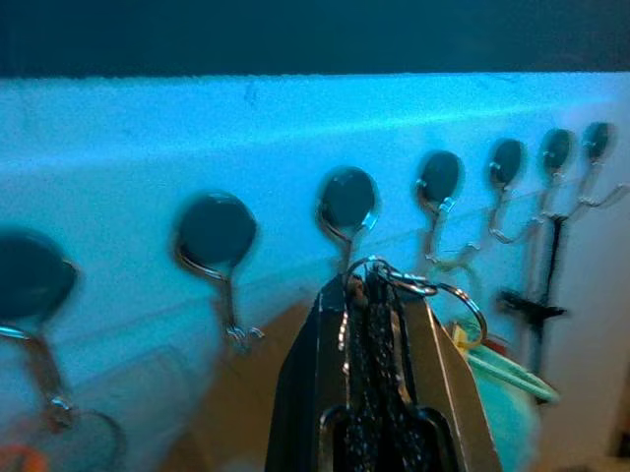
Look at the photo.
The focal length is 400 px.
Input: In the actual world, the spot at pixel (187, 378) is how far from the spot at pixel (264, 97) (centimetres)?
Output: About 7.8 cm apart.
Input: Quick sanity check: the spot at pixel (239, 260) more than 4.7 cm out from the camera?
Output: Yes.
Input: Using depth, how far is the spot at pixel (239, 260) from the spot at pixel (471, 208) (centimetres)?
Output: It's about 10.0 cm.
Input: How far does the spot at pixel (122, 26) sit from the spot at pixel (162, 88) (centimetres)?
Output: 1.4 cm
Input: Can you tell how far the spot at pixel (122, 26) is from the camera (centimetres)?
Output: Approximately 8.4 cm.
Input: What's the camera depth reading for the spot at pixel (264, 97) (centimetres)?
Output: About 10.3 cm.
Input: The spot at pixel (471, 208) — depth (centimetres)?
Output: About 16.1 cm from the camera.
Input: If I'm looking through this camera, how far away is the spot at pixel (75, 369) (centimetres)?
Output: The spot at pixel (75, 369) sits about 9.2 cm away.
